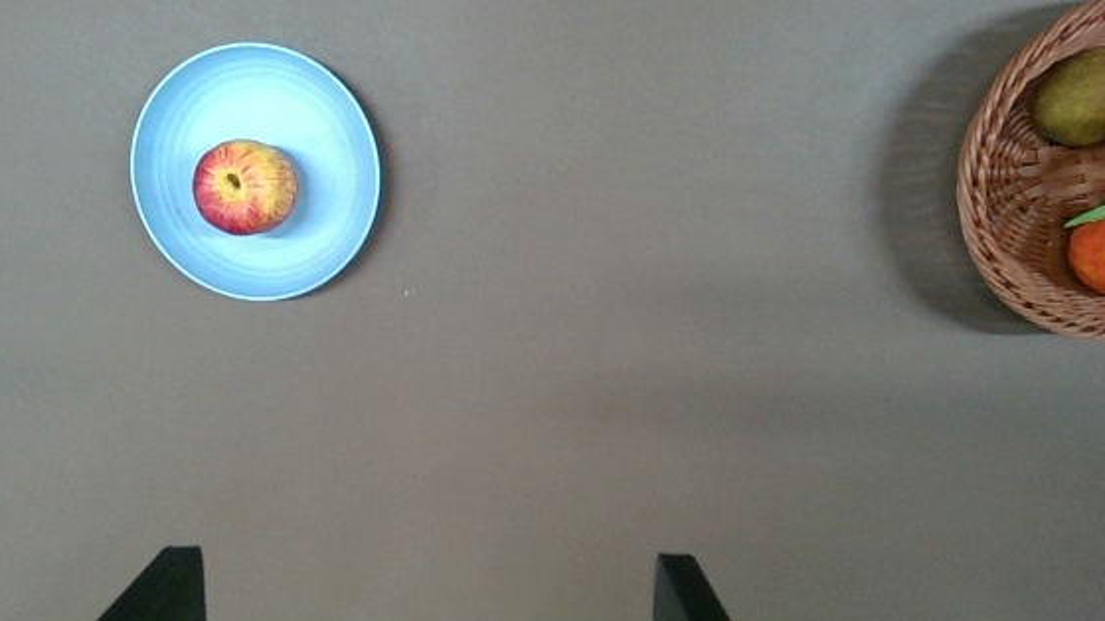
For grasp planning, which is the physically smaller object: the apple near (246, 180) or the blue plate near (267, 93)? The apple
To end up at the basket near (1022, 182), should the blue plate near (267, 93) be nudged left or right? Right
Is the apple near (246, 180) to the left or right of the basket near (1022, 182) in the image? Left
